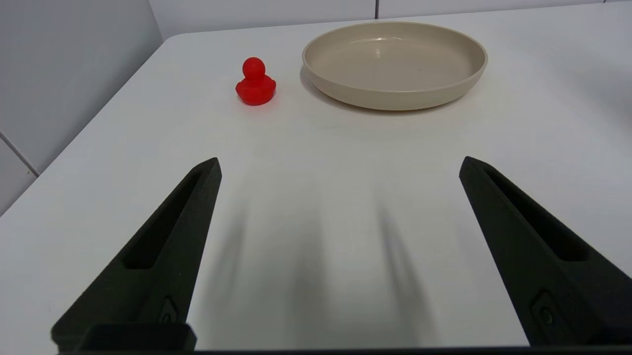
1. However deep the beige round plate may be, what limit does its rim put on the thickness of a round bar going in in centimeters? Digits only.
20
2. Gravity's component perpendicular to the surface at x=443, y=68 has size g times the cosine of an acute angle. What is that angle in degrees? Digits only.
7
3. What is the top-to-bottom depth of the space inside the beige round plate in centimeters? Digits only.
3
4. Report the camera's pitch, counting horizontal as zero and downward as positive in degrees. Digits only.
41
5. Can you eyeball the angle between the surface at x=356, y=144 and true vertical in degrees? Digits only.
90
